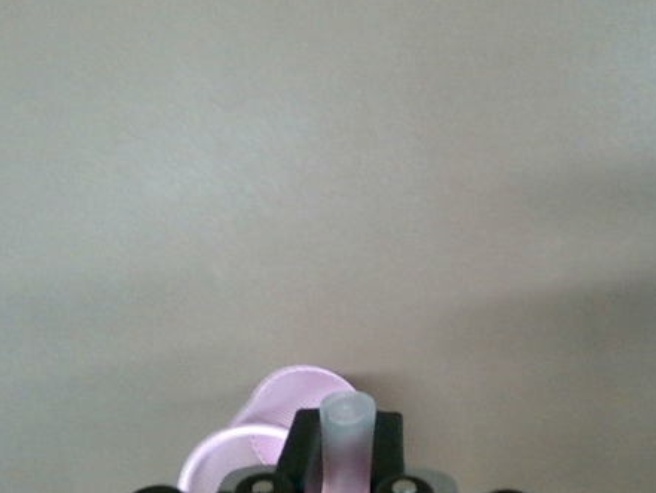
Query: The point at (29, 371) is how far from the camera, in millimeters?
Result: 425 millimeters.
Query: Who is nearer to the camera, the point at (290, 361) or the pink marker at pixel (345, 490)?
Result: The pink marker at pixel (345, 490).
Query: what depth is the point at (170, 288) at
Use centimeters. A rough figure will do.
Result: 39 centimeters.
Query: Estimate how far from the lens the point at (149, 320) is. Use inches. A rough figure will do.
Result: 16 inches.
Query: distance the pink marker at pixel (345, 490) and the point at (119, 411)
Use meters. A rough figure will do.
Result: 0.30 meters.
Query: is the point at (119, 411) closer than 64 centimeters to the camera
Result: Yes.
